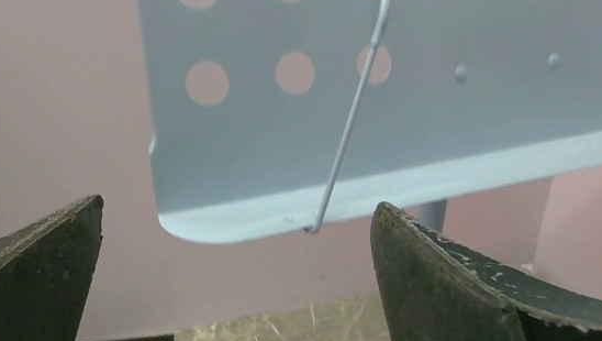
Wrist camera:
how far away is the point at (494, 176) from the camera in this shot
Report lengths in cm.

roughly 26.1 centimetres

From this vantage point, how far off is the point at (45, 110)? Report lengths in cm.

roughly 60.3 centimetres

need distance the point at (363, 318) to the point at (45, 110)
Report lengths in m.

roughly 0.615 metres

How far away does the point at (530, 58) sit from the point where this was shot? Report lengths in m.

roughly 0.279 metres

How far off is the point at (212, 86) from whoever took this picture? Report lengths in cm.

roughly 21.4 centimetres

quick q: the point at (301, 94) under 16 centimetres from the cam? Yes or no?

no

